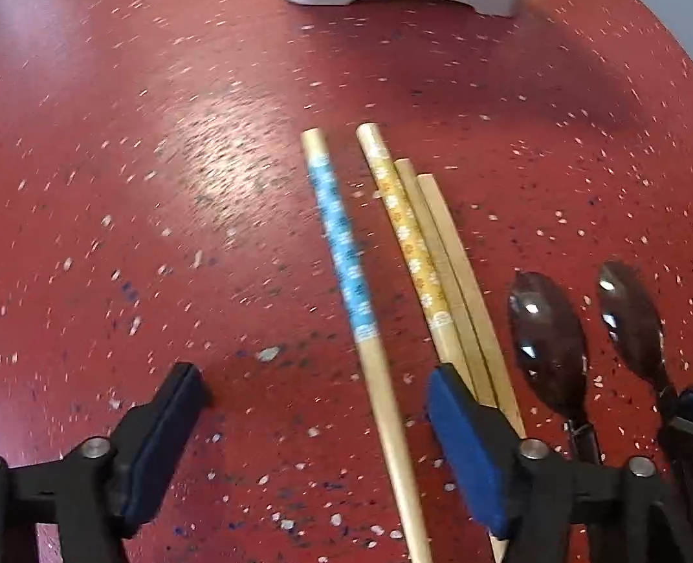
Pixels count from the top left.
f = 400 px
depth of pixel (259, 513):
11cm
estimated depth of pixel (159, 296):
13cm
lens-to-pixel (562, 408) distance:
12cm
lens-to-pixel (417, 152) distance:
15cm
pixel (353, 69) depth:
17cm
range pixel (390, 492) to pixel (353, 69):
17cm
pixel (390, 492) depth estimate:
11cm
